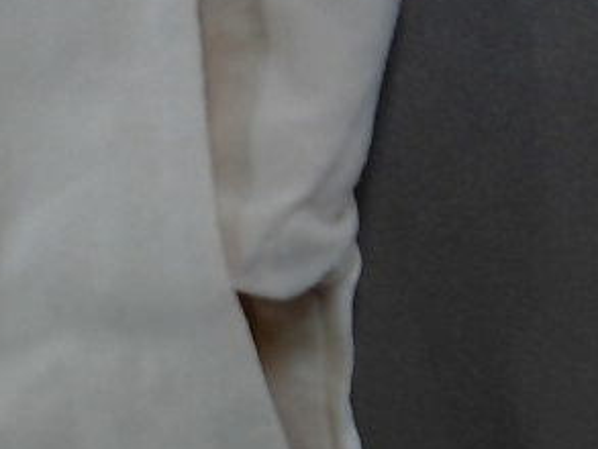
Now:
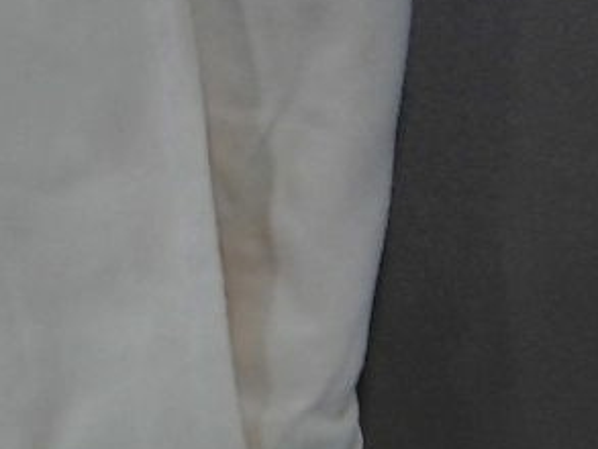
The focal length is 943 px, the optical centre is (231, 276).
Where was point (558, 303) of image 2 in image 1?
[594, 103]
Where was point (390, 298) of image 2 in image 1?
[398, 97]
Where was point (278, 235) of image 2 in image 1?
[270, 7]
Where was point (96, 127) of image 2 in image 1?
out of view
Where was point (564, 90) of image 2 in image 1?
out of view
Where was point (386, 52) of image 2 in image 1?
out of view
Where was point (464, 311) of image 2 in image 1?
[484, 112]
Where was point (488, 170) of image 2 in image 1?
out of view
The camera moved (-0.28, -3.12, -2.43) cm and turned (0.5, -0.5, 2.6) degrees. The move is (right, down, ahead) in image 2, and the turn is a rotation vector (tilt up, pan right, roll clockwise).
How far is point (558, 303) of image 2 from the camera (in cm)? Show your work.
In image 1: (594, 103)
Lens distortion: small
Without the rotation = (594, 103) rotated by (-0.5, 0.5, -2.6) degrees = (595, 94)
Shift in y = 94 - 303 = -209 px
Pixels from centre = 94 - 276 = -182 px
Depth = (focal length · move down - pixels from centre · move ahead) / shift = (943 · (-3.12) - (-182) · (-2.43)) / (-209) = (-2942.16 - 442.26) / (-209) = -3384.42 / (-209) = 16.2 cm
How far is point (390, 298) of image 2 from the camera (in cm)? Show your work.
In image 1: (398, 97)
Lens distortion: small
Without the rotation = (398, 97) rotated by (-0.5, 0.5, -2.6) degrees = (398, 98)
Shift in y = 98 - 298 = -200 px
Pixels from centre = 98 - 276 = -178 px
Depth = (focal length · move down - pixels from centre · move ahead) / shift = (943 · (-3.12) - (-178) · (-2.43)) / (-200) = (-2942.16 - 432.54) / (-200) = -3374.7 / (-200) = 16.9 cm
